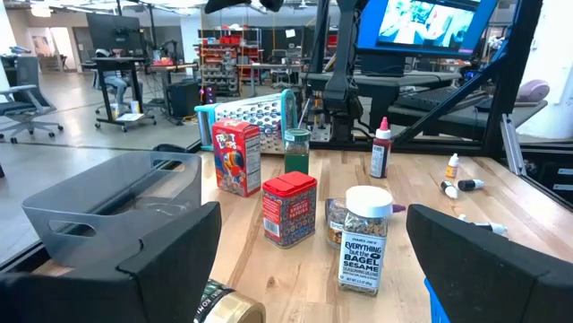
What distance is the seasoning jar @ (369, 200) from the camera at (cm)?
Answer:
29.9 cm.
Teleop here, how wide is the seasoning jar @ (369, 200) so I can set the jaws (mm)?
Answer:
44 mm.
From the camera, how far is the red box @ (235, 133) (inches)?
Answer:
19.5 in.
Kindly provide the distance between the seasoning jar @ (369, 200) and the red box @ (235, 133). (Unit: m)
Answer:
0.278 m.
